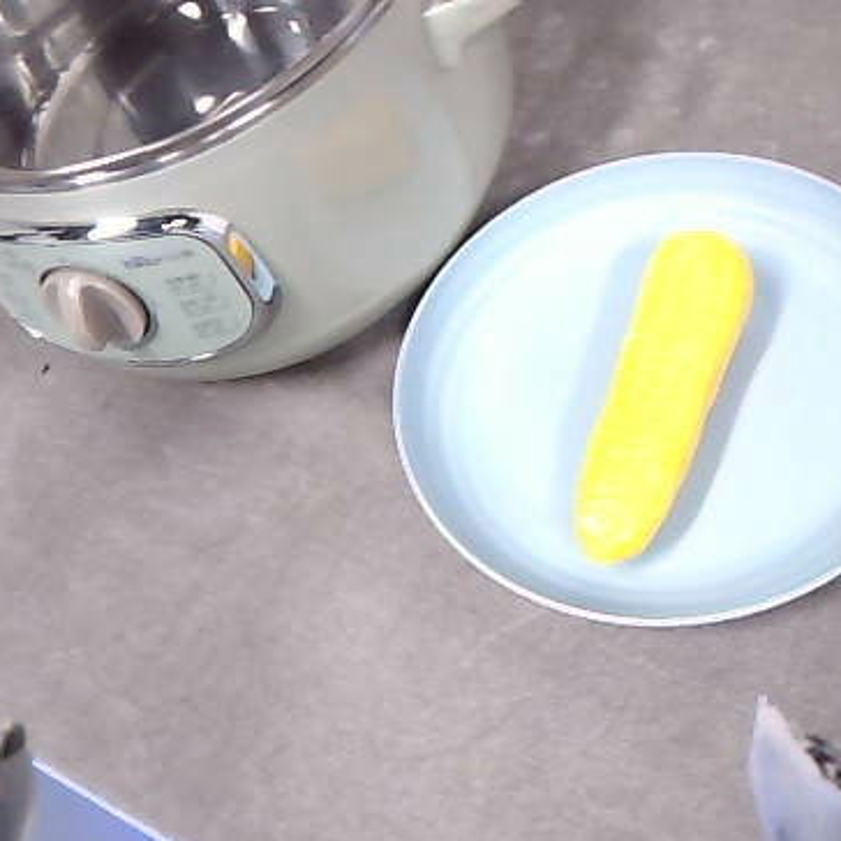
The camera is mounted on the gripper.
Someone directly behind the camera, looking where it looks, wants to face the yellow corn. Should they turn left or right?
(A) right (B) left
A
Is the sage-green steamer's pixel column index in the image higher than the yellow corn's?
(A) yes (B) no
B
